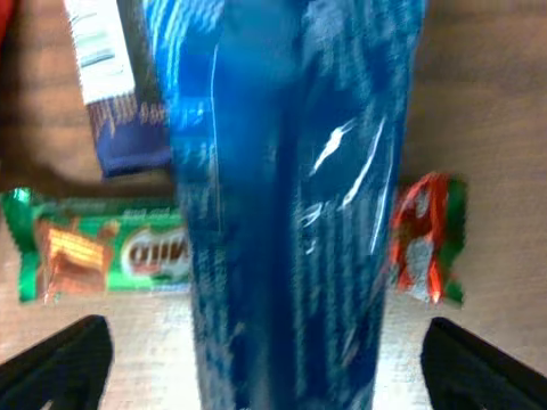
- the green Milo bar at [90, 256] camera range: 0.11m
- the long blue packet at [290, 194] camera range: 0.06m
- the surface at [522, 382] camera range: 0.06m
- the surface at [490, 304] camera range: 0.12m
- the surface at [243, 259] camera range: 0.06m
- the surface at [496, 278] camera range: 0.12m
